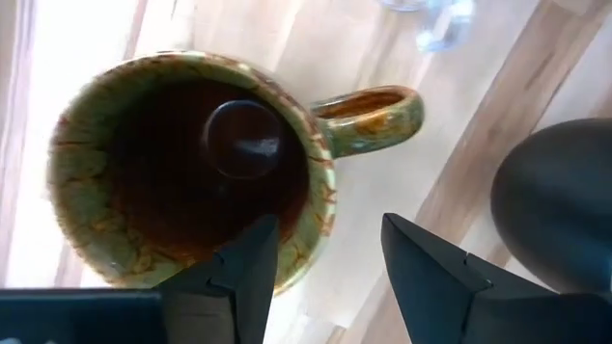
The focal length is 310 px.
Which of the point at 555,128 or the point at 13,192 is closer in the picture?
the point at 555,128

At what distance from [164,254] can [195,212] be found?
0.133ft

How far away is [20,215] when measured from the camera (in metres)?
0.259

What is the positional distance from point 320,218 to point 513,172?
0.145 meters

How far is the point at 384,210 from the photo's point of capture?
245 mm

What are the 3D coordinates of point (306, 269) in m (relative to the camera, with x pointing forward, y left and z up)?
(0.121, 0.000, -0.038)

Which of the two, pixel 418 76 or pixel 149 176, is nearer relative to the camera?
pixel 149 176

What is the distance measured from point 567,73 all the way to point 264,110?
209 millimetres

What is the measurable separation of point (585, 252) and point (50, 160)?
0.223m

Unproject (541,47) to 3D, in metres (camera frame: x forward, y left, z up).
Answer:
(0.207, -0.157, 0.083)

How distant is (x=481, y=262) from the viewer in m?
0.068

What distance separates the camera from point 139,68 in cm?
10.2

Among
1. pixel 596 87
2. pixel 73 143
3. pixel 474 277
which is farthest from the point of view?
pixel 596 87

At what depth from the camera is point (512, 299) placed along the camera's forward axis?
0.047 metres

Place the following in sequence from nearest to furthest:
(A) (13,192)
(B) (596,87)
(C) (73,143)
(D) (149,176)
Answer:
(C) (73,143) → (D) (149,176) → (B) (596,87) → (A) (13,192)

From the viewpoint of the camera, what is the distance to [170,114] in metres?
0.171

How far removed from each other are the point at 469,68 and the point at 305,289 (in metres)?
0.216

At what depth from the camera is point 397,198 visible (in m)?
0.242

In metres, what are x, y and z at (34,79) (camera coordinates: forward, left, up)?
(0.220, 0.193, 0.066)

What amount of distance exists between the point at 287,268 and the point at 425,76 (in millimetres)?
163

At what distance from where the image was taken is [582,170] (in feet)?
0.502

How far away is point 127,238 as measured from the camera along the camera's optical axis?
0.454 feet
